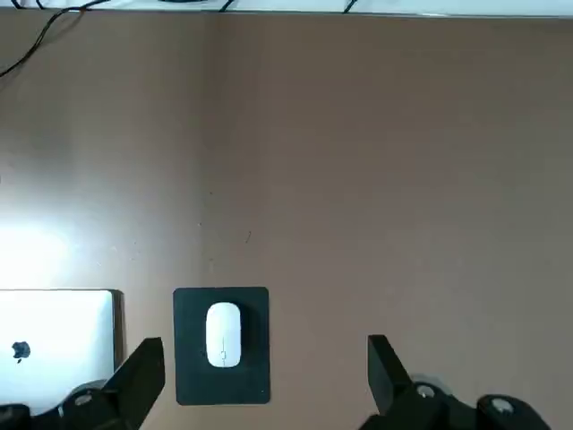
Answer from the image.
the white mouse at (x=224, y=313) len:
0.108 m
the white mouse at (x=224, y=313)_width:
0.056 m
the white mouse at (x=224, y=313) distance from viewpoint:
0.566 m
